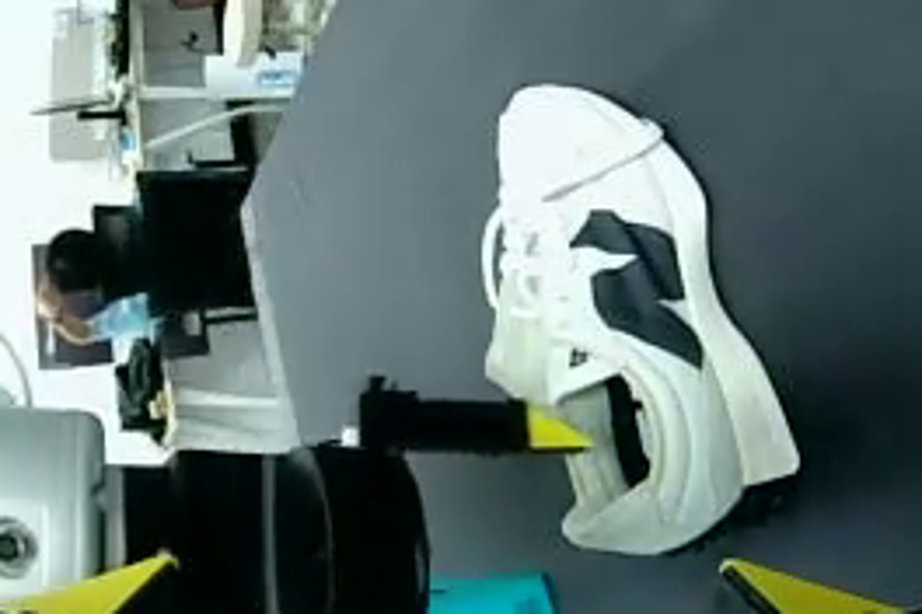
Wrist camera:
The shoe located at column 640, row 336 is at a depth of 0.349 meters.
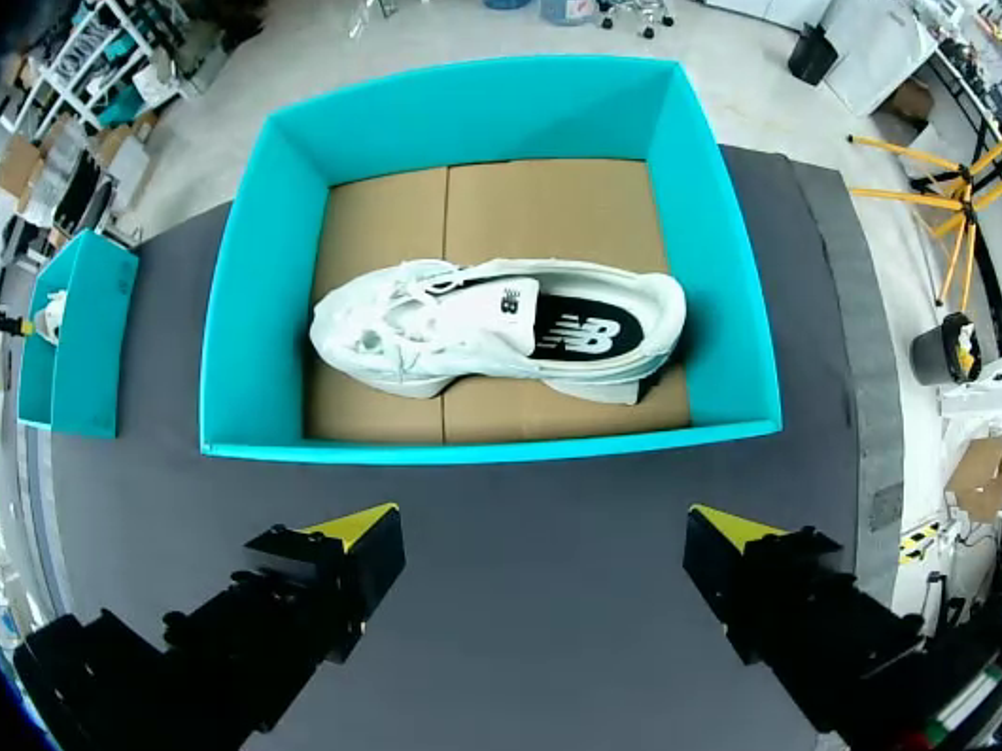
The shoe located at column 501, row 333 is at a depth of 0.239 meters.
